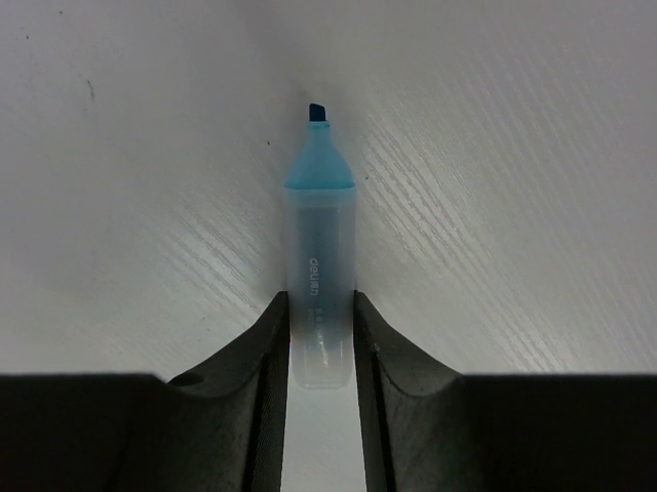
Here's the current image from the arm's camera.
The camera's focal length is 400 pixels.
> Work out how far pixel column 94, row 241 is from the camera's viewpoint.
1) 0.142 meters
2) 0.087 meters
1) 0.142 meters
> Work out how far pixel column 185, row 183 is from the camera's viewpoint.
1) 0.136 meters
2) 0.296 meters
1) 0.136 meters
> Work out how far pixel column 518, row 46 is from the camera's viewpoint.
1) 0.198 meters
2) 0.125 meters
2) 0.125 meters
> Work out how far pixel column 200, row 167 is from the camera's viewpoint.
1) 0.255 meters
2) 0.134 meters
2) 0.134 meters
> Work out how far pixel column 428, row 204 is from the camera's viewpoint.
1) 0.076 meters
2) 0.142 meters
2) 0.142 meters
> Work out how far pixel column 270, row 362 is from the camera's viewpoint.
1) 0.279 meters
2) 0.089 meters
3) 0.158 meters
2) 0.089 meters
